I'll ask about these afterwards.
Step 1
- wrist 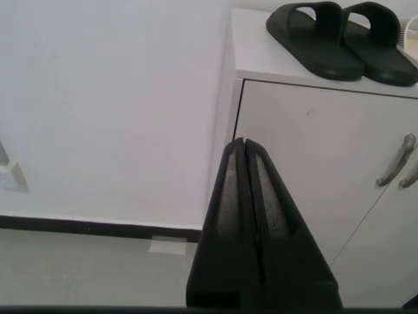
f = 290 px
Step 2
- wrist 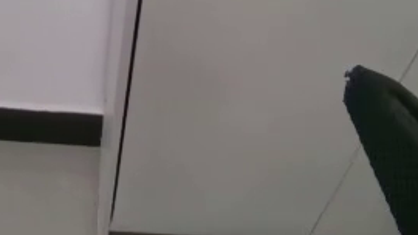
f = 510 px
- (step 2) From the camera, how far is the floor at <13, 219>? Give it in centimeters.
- Approx. 60.9 cm.
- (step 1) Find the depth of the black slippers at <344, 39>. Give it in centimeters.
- Approx. 33.1 cm.
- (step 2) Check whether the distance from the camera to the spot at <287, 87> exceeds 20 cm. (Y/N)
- Y.
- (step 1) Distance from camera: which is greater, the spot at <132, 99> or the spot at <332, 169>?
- The spot at <132, 99>.
